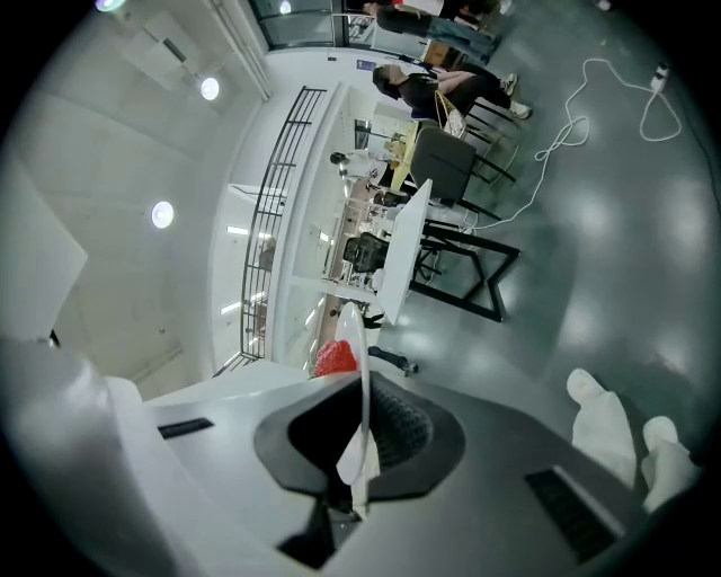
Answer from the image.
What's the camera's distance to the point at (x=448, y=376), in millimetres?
1247 millimetres from the camera.

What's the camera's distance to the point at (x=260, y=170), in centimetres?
Around 356 centimetres.

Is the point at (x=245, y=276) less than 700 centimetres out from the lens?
yes

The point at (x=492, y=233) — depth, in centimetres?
About 113 centimetres.

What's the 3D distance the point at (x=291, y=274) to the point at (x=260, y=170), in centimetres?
Around 296 centimetres, point to point.

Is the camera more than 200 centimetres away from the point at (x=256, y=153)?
yes

